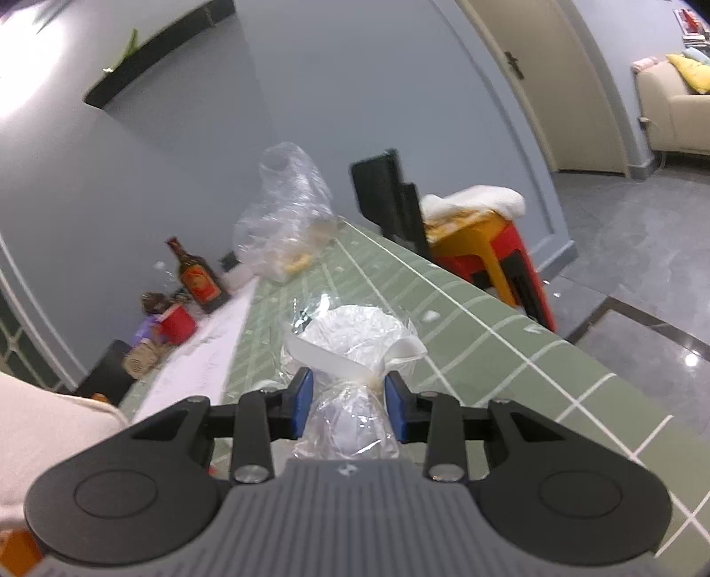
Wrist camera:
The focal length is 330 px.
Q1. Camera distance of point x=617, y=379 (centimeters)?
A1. 13.3

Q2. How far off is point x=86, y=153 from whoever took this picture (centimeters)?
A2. 82.1

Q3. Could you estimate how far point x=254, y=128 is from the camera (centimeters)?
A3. 94.2

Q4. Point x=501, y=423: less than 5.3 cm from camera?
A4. no

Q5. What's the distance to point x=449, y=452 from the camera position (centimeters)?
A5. 6.5

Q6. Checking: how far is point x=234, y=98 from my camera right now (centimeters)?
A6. 89.5

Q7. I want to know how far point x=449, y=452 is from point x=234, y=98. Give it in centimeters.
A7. 115.1

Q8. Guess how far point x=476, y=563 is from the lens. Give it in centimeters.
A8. 3.5

